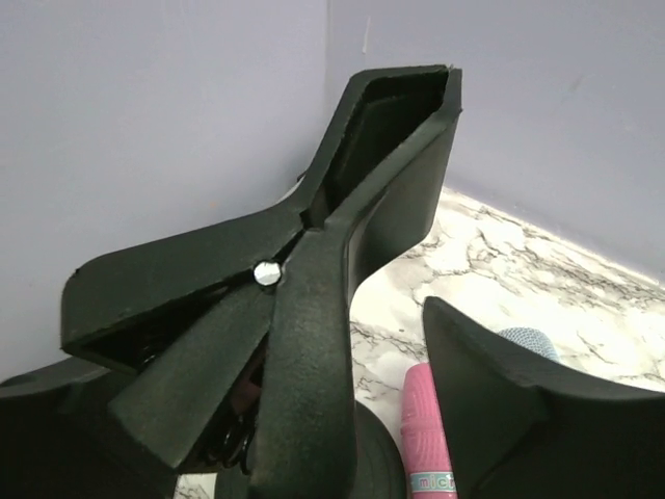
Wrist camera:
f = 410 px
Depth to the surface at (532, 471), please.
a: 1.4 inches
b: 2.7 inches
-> b
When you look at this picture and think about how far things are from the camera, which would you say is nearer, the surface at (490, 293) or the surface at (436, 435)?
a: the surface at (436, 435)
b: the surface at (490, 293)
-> a
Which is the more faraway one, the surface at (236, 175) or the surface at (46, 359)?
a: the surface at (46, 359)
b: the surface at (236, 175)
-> b
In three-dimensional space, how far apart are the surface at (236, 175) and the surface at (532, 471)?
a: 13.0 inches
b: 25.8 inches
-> a
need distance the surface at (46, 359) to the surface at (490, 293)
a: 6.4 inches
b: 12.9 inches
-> b
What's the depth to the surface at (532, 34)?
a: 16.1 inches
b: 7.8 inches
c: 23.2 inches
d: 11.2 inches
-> d
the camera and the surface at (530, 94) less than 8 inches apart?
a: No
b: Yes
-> a
